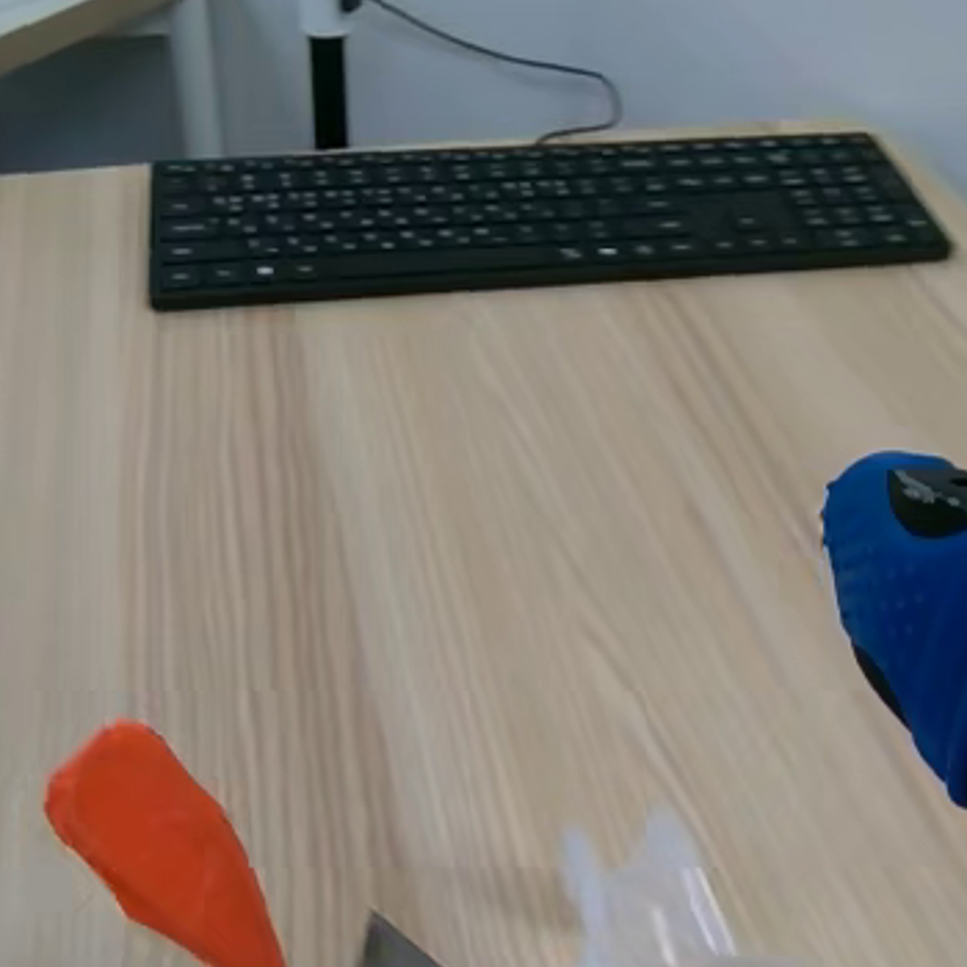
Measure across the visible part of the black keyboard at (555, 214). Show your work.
True size ≈ 40.9 cm
Endpoints: (149, 237), (916, 195)
Apparent size = sqrt((916 - 149)^2 + (237 - 195)^2) = 768 px
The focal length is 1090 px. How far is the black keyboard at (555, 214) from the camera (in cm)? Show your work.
Distance from the camera = focal length * true size / apparent size = 1090 * 40.9 / 768 = 58.0 cm
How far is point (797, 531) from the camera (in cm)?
42.2
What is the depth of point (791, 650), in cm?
38.0
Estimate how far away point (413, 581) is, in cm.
39.4
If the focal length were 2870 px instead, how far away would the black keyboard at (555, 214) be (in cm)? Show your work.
Distance from the camera = focal length * true size / apparent size = 2870 * 40.9 / 768 = 152.8 cm
